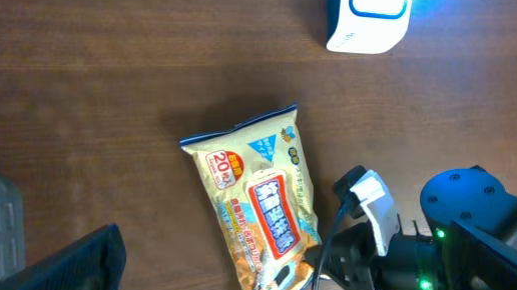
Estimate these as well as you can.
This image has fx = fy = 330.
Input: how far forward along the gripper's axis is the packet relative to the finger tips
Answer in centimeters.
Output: about 23.4 cm
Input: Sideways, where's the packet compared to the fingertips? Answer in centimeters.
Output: 4.1 cm left
